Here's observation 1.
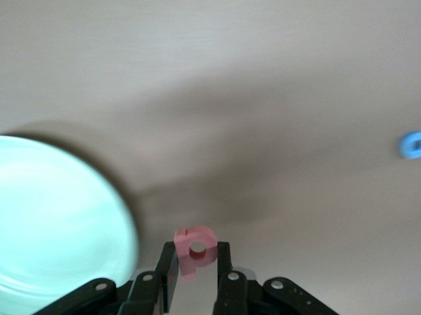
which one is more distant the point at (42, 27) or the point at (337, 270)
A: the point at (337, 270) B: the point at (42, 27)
A
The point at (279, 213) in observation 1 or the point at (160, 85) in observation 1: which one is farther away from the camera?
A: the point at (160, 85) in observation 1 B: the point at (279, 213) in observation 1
B
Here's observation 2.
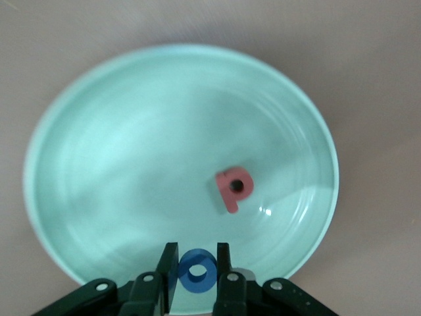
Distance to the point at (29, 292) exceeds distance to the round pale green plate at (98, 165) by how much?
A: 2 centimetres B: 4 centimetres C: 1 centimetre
B
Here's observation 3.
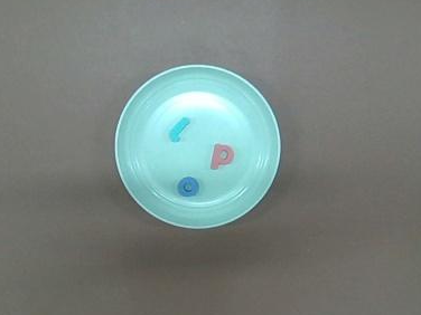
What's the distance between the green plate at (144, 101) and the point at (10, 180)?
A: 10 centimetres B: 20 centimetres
B
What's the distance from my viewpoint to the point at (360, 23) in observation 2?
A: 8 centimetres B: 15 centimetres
B
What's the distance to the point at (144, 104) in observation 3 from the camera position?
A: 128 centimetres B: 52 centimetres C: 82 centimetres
B
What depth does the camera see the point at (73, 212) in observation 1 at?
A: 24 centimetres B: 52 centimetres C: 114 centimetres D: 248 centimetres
A
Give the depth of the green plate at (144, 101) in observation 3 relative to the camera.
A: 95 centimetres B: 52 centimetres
B
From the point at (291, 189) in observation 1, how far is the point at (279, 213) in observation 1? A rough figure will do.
3 centimetres
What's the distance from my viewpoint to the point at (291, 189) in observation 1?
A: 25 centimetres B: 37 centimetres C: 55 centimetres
A
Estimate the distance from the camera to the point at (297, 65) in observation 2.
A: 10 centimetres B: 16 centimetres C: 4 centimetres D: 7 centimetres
B
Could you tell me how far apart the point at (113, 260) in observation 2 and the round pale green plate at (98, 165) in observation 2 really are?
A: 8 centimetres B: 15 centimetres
A
